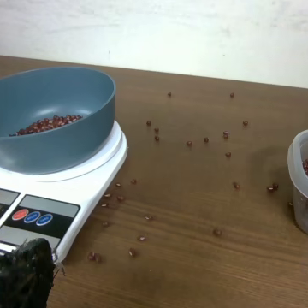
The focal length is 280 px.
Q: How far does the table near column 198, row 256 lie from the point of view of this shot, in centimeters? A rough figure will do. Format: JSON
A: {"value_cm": 27}
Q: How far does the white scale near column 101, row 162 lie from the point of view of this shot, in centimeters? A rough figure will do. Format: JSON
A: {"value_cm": 34}
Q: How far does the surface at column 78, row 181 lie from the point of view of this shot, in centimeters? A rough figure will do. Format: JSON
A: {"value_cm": 33}
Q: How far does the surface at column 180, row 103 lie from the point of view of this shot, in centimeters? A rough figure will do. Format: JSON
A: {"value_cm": 52}
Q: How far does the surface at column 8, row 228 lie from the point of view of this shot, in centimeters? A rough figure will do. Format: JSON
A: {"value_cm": 29}
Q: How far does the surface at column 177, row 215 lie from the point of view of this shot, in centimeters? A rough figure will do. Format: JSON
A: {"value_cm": 31}
